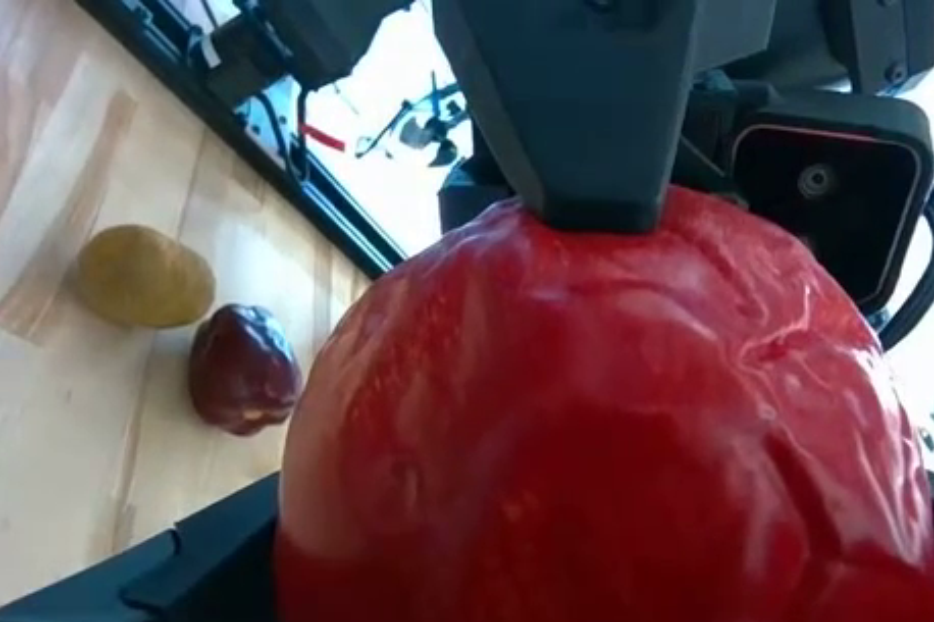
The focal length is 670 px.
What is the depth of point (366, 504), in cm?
6.6
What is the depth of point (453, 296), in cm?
6.9
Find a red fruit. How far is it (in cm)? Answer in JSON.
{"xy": [608, 541], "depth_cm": 5.9}
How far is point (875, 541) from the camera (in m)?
0.062
